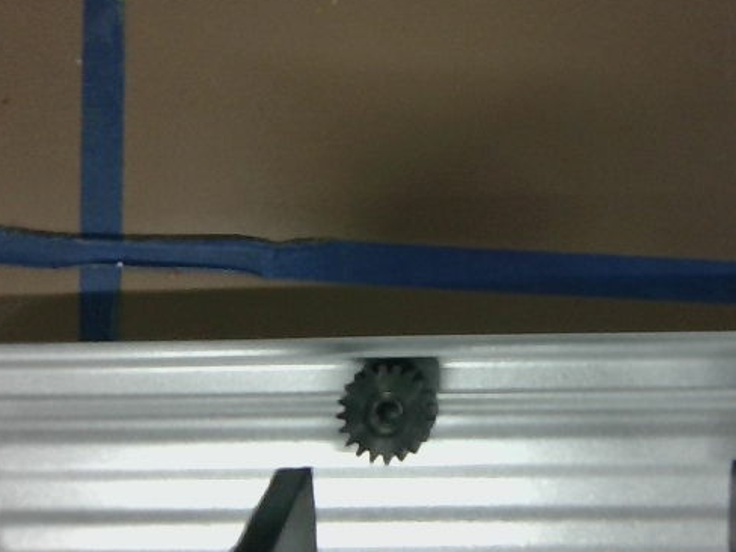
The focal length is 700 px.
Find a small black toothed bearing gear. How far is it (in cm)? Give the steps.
Pixel: (388, 415)
Opposite edges: (358, 446), (420, 373)
Size in the image = √((420 − 358)² + (446 − 373)²) = 96 px
Actual size ≈ 2.1 cm
Distance = focal length × actual size / size in the image = 700 × 2.1 / 96 = 15.3 cm
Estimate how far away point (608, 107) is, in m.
0.161
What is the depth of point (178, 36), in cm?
16.4
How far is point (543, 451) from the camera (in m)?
0.164
